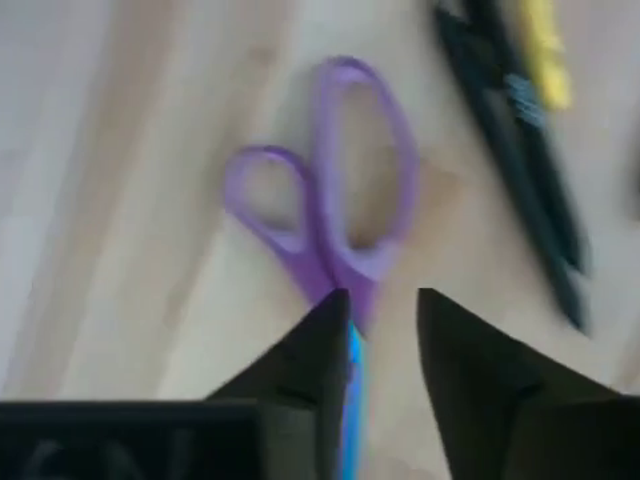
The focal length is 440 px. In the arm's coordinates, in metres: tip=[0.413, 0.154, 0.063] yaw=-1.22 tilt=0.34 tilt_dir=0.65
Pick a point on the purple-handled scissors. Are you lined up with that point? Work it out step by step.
Purple-handled scissors: pixel (328, 267)
Where the gripper would land: (395, 279)
Gap right in the picture ≈ -0.027 m
Gap up in the picture ≈ 0.006 m
Picture right, in the arm's axes = (cos(yaw), sin(yaw)) = (cos(-1.22), sin(-1.22)) = (0.344, -0.939)
Picture up, in the arm's axes = (-sin(yaw), cos(yaw)) = (0.939, 0.344)
Move = gap right × picture right + gap up × picture up = -0.027 × (0.344, -0.939) + 0.006 × (0.939, 0.344) = (-0.004, 0.027) m
New position = tip + move = (0.413, 0.154) + (-0.004, 0.027) = (0.409, 0.181) m
Distance to move = √((-0.004)² + 0.027²) = 0.027 m
Lined up (within 0.02 m)? 0.027 ≥ 0.02, so no
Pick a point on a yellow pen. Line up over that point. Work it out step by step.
Yellow pen: pixel (544, 46)
Where the gripper would land: (395, 279)
Gap right in the picture ≈ 0.055 m
Gap up in the picture ≈ 0.090 m
Picture right, in the arm's axes = (cos(yaw), sin(yaw)) = (cos(-1.22), sin(-1.22)) = (0.344, -0.939)
Picture up, in the arm's axes = (-sin(yaw), cos(yaw)) = (0.939, 0.344)
Move = gap right × picture right + gap up × picture up = 0.055 × (0.344, -0.939) + 0.090 × (0.939, 0.344) = (0.103, -0.021) m
New position = tip + move = (0.413, 0.154) + (0.103, -0.021) = (0.516, 0.133) m
Distance to move = √(0.103² + (-0.021)²) = 0.105 m
Lined up before the move (within 0.02 m)? 0.105 ≥ 0.02, so no
